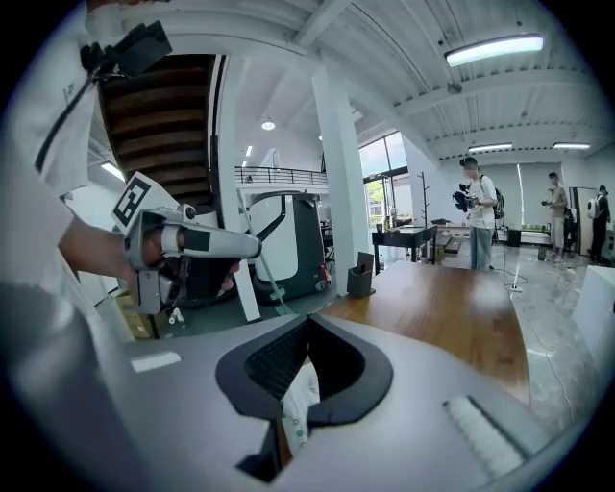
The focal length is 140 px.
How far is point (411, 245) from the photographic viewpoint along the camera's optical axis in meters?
1.144

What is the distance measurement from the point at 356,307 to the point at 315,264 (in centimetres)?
93.8

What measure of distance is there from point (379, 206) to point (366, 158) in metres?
2.374

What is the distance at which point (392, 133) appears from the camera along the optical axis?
461.5 cm

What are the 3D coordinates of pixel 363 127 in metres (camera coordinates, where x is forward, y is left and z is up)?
(4.576, -2.143, 4.544)

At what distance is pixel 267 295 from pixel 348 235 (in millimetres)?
820

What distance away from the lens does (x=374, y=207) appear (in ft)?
19.083

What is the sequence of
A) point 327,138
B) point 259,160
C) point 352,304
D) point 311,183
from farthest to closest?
point 311,183, point 259,160, point 327,138, point 352,304

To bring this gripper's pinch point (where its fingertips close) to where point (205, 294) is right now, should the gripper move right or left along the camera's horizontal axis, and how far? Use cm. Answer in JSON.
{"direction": "left", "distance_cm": 12.8}

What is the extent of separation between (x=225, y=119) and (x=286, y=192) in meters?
0.751

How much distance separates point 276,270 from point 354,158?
1146mm

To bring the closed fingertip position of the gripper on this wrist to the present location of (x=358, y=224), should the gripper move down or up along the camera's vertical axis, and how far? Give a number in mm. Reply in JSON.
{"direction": "up", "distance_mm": 204}

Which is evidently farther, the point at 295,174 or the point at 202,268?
the point at 295,174

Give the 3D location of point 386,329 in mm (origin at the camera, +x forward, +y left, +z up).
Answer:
(327, -208, -228)

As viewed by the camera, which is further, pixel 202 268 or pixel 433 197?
pixel 433 197

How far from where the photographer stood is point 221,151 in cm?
73.4

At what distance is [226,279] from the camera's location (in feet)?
0.539

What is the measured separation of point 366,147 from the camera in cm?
568.6

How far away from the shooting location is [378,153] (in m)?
5.317

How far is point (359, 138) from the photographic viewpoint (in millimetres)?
5300

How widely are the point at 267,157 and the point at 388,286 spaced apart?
7.315m

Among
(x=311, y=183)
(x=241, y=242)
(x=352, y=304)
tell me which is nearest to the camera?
(x=241, y=242)

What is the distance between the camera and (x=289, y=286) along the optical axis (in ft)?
4.156

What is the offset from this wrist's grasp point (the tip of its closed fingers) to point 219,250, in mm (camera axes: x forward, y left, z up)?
(24, 81, 46)

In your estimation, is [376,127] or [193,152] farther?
[376,127]

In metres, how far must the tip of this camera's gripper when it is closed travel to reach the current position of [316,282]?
1.309

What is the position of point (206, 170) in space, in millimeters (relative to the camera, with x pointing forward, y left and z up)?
(1659, 1437, 1024)
